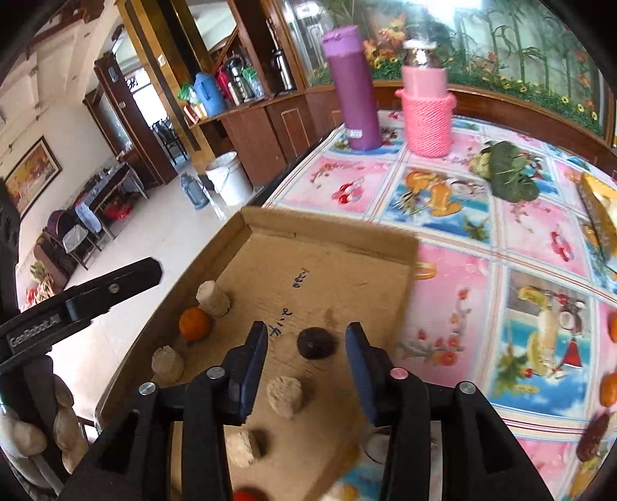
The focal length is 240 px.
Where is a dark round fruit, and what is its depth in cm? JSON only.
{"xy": [316, 342], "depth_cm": 16.2}
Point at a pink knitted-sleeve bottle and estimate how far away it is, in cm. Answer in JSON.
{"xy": [426, 111], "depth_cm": 24.6}
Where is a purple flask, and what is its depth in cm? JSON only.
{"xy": [353, 88], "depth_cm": 28.1}
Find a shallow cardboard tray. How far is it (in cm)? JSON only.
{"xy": [408, 250], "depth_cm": 18.6}
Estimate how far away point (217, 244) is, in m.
0.256
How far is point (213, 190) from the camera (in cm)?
217.7
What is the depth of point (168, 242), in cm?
185.3
